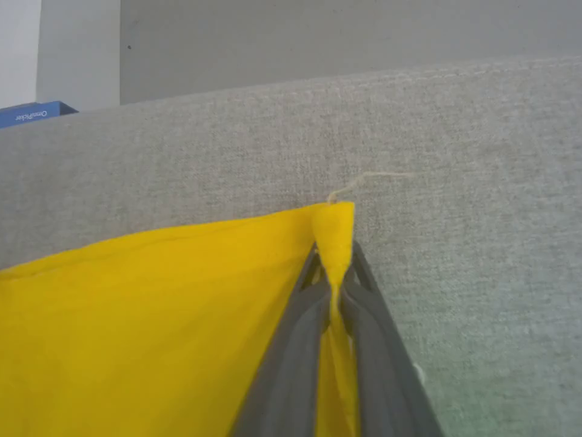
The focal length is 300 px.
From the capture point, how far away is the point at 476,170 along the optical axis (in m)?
0.114

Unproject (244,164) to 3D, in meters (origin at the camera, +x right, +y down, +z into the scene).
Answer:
(-0.019, -0.022, 0.126)

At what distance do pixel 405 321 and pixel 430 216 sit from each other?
0.133 feet

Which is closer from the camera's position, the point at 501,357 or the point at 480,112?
the point at 501,357

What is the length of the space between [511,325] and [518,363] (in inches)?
0.51

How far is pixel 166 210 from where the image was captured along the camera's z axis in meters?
0.132

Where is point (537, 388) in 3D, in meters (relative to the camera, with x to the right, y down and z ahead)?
(0.085, 0.059, 0.093)

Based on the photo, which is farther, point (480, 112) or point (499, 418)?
point (480, 112)

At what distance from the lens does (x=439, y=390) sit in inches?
3.83

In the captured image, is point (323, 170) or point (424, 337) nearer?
point (424, 337)

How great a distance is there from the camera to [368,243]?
11.2 centimetres

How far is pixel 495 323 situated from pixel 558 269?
0.104 feet

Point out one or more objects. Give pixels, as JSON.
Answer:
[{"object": "garment", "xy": [119, 316]}]

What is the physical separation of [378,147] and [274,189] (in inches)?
1.82

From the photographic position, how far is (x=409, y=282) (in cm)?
10.7

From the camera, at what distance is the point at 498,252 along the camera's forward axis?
0.104 metres

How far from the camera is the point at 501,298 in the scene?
0.100m

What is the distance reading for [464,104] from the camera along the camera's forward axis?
0.383ft
